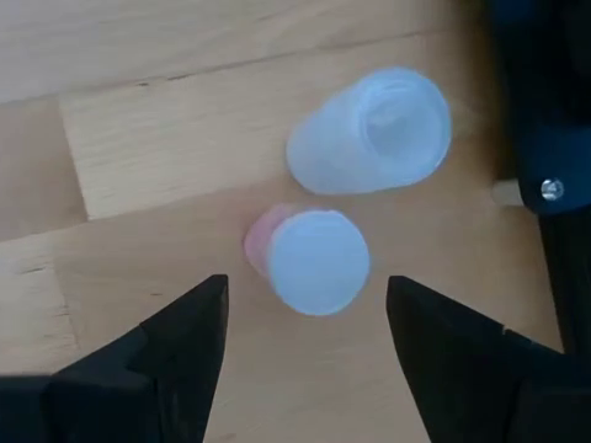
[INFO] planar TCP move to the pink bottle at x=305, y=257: left: 0.3 centimeters / up: 1.2 centimeters
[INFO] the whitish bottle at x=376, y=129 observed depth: 10.4 centimeters
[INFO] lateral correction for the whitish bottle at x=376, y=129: right
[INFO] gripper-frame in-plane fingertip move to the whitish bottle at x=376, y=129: right: 1.5 centimeters / up: 4.1 centimeters
